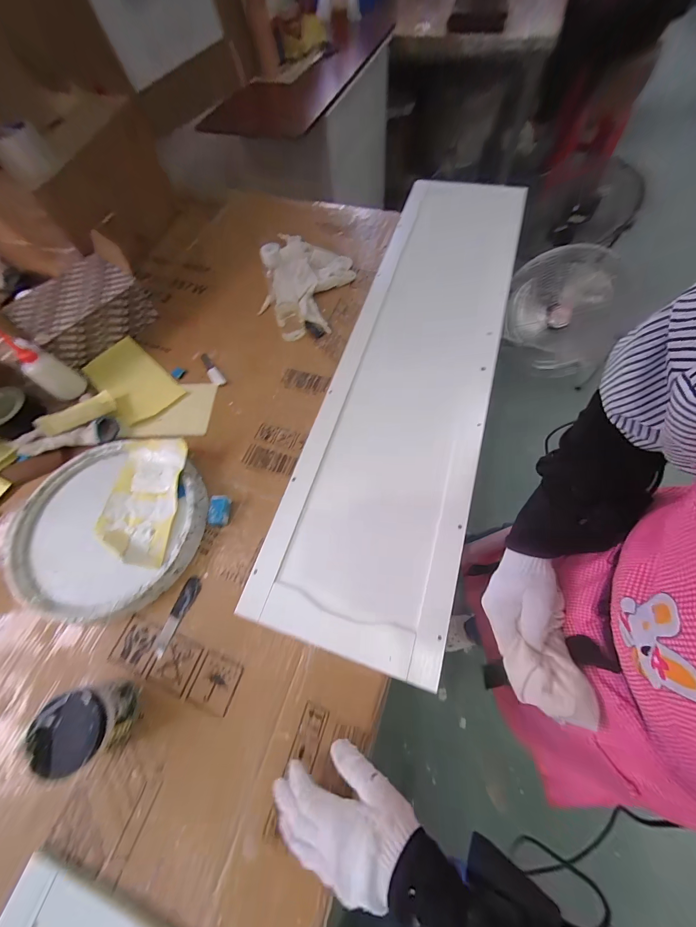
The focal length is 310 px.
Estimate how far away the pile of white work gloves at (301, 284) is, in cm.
75.0
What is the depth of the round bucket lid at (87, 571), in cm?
52.1
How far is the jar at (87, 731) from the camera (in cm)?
38.8
